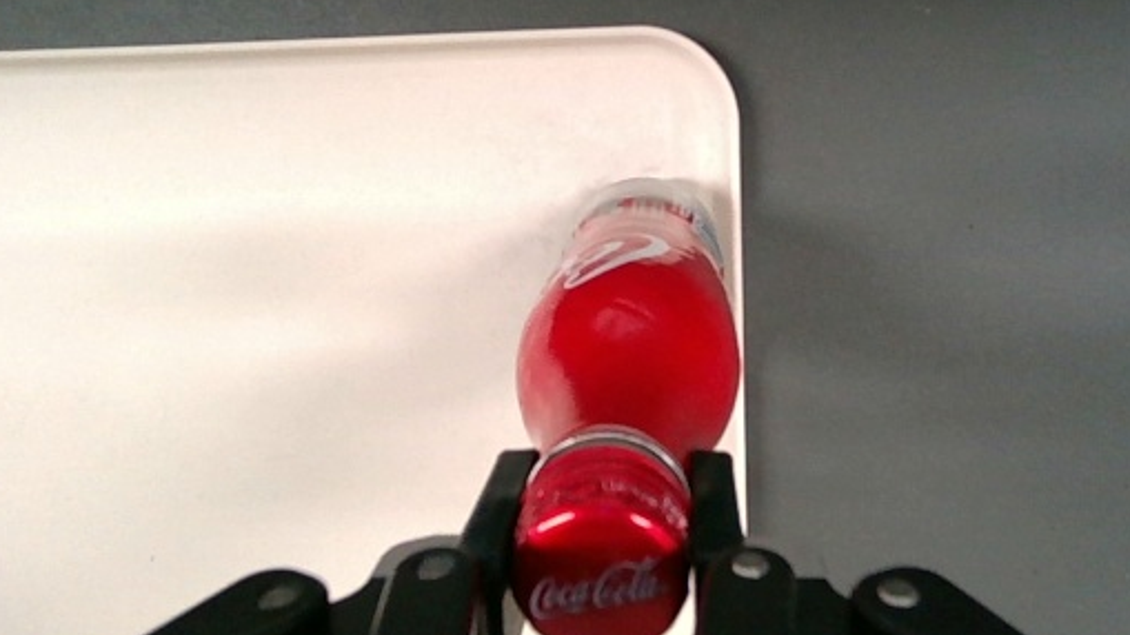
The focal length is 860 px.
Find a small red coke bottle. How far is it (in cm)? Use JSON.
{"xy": [629, 351], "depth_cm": 16.9}
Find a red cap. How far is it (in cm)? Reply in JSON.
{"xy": [604, 522], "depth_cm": 11.9}
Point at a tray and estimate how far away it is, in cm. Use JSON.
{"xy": [243, 271], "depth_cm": 32.2}
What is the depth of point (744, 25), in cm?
30.4
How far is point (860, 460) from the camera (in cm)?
32.4
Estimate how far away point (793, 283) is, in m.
0.316
